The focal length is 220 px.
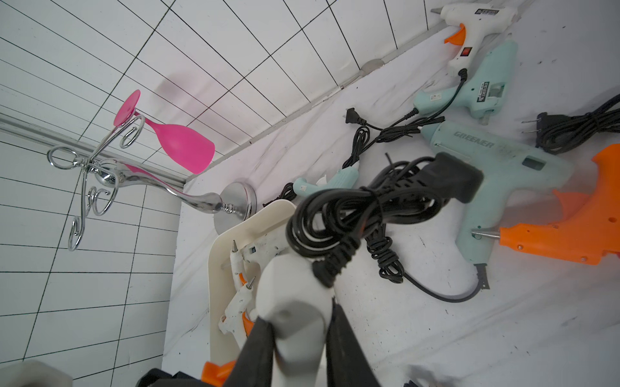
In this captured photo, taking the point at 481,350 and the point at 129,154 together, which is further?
the point at 129,154

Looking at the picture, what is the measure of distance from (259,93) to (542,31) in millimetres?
491

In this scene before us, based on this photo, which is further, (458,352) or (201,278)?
(201,278)

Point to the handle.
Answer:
[288, 302]

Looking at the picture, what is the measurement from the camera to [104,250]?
62.0 centimetres

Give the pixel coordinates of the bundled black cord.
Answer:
(369, 207)

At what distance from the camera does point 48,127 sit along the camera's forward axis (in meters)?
0.57

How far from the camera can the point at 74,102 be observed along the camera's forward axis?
50.8 cm

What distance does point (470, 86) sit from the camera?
319 mm

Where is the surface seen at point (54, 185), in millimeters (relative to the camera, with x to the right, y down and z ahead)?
(-661, -20, 577)

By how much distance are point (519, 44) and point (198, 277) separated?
0.79m

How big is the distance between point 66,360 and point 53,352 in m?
0.03

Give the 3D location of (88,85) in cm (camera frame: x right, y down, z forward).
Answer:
(-46.7, -22.0, 47.3)

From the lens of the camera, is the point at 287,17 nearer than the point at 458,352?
No

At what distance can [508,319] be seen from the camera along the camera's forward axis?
250 millimetres

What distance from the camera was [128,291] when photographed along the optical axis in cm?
63.5

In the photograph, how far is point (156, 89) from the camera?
1.616 feet

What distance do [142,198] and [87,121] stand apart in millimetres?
259

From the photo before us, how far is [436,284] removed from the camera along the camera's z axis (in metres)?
0.30
